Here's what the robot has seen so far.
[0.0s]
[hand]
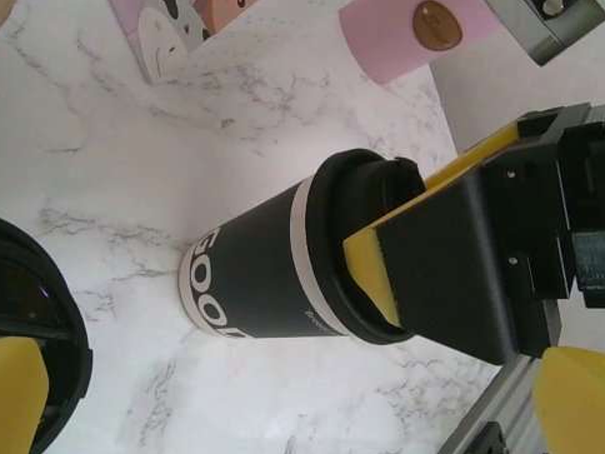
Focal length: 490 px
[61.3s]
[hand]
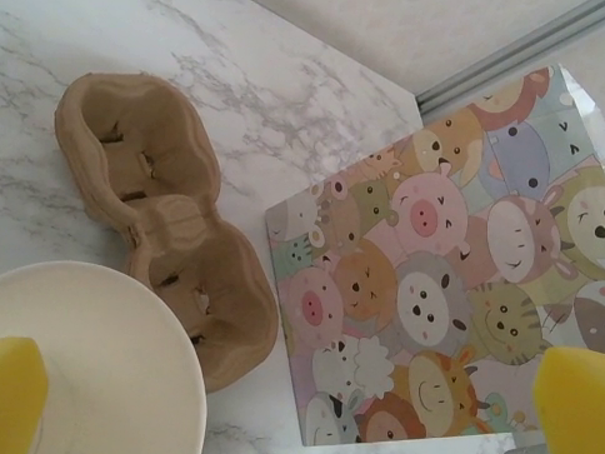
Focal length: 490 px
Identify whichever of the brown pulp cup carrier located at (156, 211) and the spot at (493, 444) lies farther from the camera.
The spot at (493, 444)
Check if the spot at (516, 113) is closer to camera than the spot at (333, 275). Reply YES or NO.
YES
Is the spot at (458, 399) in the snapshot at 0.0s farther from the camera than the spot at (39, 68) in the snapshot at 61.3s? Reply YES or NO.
YES
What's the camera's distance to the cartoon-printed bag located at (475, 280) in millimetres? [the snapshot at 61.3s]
321 mm
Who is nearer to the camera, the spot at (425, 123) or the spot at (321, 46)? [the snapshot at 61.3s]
The spot at (321, 46)
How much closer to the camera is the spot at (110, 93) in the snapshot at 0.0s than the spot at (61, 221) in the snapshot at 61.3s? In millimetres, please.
43 mm
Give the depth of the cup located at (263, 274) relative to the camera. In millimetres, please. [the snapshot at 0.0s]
219 mm
